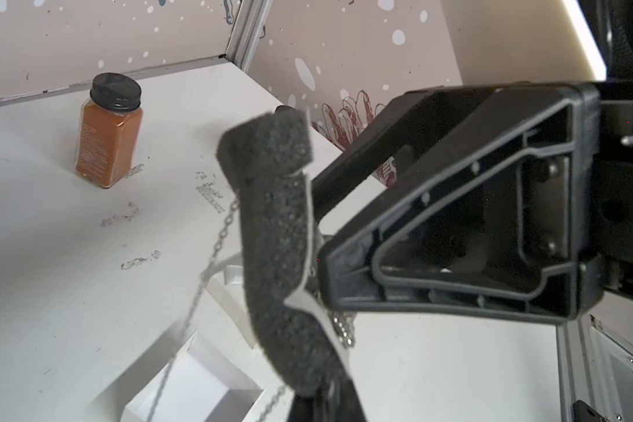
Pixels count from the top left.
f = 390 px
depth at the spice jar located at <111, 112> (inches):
14
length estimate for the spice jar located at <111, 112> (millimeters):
111
